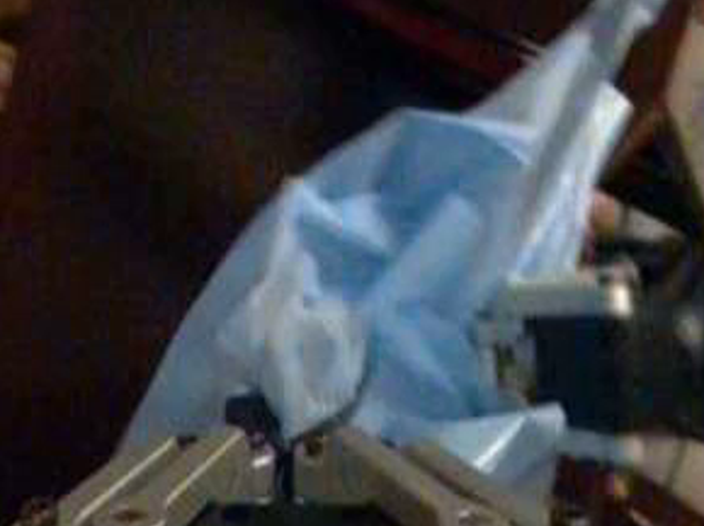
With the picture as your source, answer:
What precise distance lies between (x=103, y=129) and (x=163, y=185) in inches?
2.37

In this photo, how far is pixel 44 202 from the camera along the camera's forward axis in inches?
23.60

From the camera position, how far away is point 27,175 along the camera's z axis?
60.0cm

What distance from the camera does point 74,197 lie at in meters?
0.596

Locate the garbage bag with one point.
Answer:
(399, 267)

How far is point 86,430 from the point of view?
0.608 m

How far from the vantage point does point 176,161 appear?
583mm

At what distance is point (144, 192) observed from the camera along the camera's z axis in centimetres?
58.7

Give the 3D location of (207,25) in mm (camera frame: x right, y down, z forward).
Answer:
(-108, -132, 568)

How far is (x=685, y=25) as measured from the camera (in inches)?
16.08

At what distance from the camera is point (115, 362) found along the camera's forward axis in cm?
60.2

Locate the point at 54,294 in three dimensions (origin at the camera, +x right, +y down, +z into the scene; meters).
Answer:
(-0.236, 0.019, 0.603)
